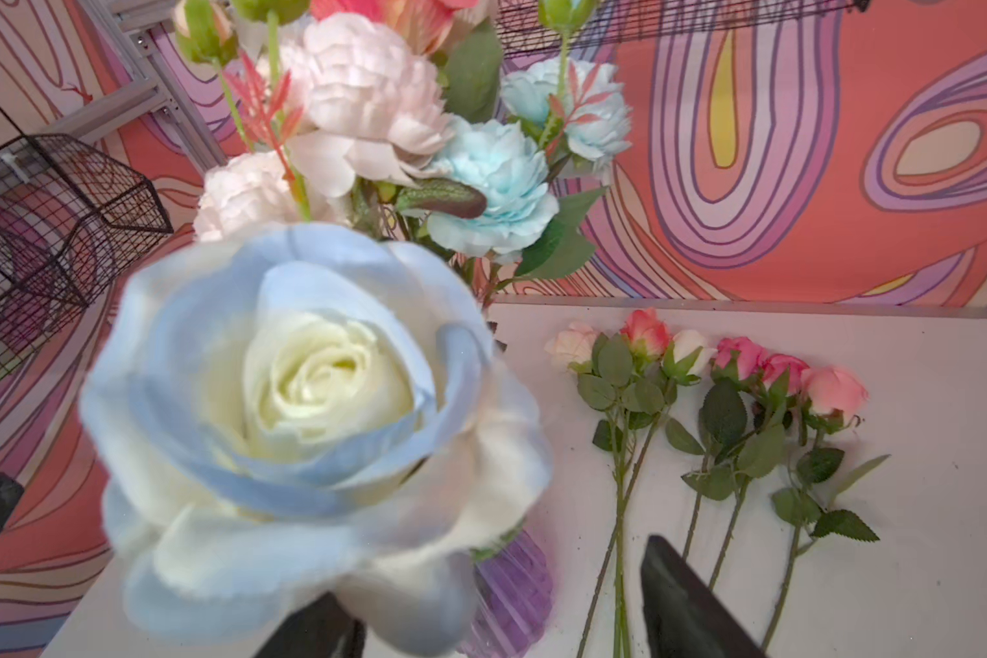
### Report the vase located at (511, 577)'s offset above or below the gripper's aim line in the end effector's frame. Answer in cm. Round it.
down 23

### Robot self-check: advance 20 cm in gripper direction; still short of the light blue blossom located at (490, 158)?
No

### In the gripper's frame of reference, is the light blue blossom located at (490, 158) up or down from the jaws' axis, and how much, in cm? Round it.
up 6

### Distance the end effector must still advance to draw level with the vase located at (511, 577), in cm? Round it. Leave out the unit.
15

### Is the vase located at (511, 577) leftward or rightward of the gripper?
right

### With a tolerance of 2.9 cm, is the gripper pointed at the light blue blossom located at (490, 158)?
No

